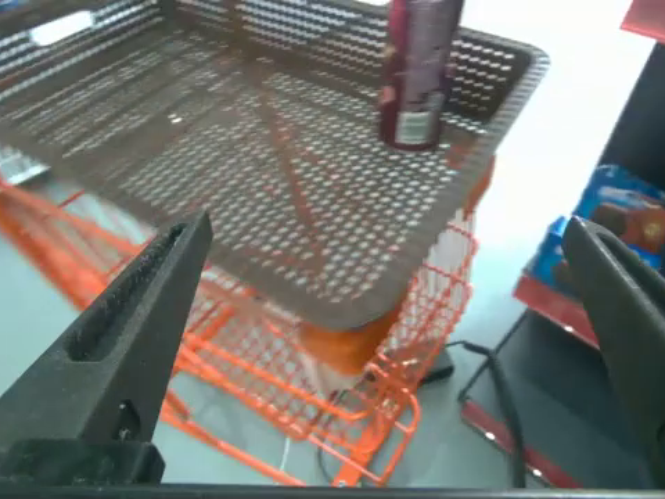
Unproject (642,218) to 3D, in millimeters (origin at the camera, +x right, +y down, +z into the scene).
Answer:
(464, -47, 656)

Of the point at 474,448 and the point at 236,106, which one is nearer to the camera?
the point at 236,106

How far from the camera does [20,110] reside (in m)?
0.501

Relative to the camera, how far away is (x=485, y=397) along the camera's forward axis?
3.318ft

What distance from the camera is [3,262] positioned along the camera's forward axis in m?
1.383

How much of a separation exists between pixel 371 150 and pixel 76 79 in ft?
1.198

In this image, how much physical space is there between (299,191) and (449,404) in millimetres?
853

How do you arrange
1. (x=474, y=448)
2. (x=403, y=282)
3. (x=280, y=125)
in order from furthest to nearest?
1. (x=474, y=448)
2. (x=280, y=125)
3. (x=403, y=282)

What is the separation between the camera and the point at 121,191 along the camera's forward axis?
371mm

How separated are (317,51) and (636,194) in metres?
0.511

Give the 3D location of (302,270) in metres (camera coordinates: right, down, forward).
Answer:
(-0.022, 0.016, 0.338)

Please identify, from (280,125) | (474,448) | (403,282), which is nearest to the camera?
(403,282)

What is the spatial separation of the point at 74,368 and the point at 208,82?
1.653 feet

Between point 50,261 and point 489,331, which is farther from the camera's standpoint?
point 489,331

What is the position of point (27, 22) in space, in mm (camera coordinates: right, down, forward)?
(-343, -254, 519)

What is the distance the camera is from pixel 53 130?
475 mm

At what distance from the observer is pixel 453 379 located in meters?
1.104

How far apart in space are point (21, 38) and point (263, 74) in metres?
0.271

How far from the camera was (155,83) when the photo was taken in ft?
1.728

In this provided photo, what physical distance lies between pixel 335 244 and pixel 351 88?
0.789 ft

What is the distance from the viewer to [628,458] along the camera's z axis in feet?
2.926

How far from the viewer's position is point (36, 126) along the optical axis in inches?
18.94

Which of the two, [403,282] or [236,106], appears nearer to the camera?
[403,282]
